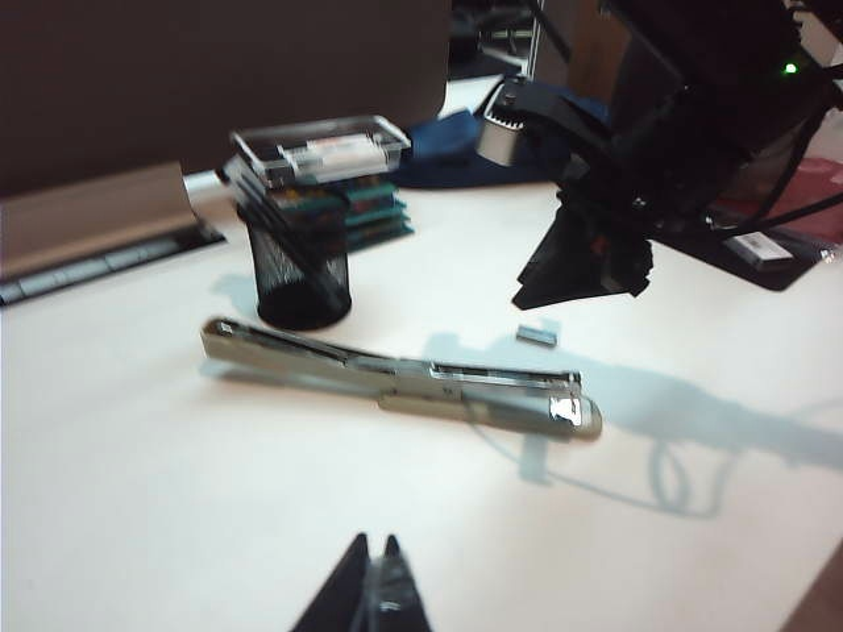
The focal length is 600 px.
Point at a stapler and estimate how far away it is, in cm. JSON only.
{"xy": [394, 374], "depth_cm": 43.1}
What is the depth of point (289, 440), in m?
0.412
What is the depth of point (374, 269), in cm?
59.9
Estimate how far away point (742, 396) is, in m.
0.466
